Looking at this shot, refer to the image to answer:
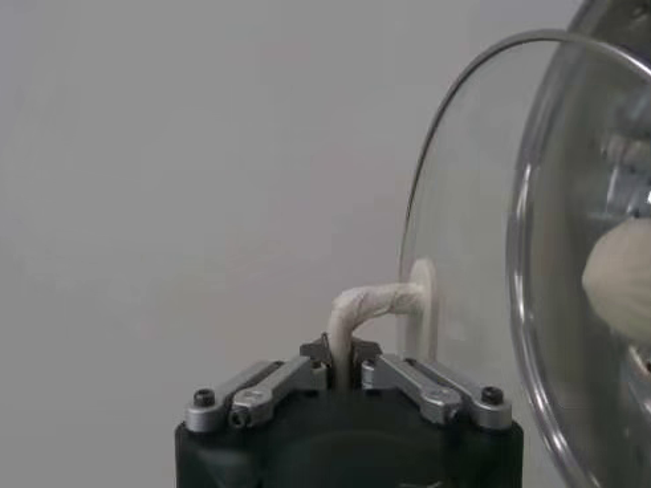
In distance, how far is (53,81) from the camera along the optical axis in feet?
1.688

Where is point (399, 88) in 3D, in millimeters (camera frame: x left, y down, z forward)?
(-90, -189, 536)

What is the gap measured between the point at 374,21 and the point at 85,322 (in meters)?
0.501

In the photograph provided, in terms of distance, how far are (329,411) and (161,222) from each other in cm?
41.2

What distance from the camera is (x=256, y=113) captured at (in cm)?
52.6

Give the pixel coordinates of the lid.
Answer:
(471, 226)

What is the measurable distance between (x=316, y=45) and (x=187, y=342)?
38.8 cm

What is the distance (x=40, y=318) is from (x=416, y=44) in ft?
1.828

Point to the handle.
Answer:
[370, 308]

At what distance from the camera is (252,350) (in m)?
0.509

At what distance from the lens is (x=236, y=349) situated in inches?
20.01

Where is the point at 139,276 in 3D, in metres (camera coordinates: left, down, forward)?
(0.219, 0.038, 0.506)

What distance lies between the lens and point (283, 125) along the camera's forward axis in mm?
527

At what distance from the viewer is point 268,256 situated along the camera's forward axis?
51.6 cm

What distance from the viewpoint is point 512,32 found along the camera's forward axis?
0.539m

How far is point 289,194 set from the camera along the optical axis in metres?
0.522
